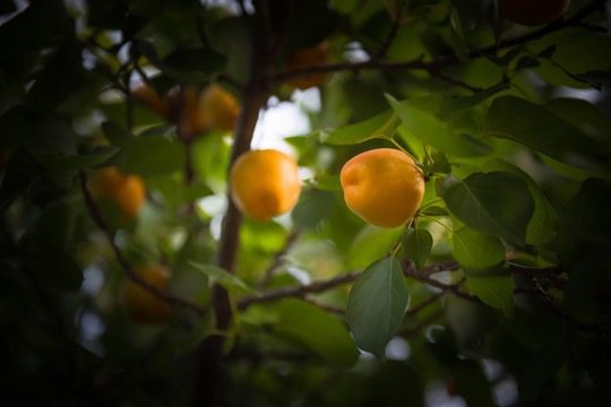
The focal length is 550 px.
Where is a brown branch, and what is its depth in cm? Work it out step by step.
Pixel: (123, 259)
Edges: (78, 173), (200, 314)
Apparent size = sqrt((200 - 78)^2 + (314 - 173)^2) = 186 px
Actual size: about 14.6 cm
Distance from the camera = focal length * actual size / apparent size = 550 * 14.6 / 186 = 43.2 cm
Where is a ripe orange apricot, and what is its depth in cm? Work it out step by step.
Pixel: (383, 187)
Edges: (343, 167), (419, 205)
Apparent size = sqrt((419 - 343)^2 + (205 - 167)^2) = 85 px
Actual size: about 4.5 cm
Distance from the camera = focal length * actual size / apparent size = 550 * 4.5 / 85 = 29.1 cm
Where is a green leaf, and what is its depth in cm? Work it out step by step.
Pixel: (543, 132)
Edges: (490, 107), (608, 164)
Apparent size = sqrt((608 - 490)^2 + (164 - 107)^2) = 131 px
Actual size: about 6.8 cm
Distance from the camera = focal length * actual size / apparent size = 550 * 6.8 / 131 = 28.5 cm
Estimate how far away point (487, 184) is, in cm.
27.3
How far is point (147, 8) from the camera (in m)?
0.35
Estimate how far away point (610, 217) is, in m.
0.27
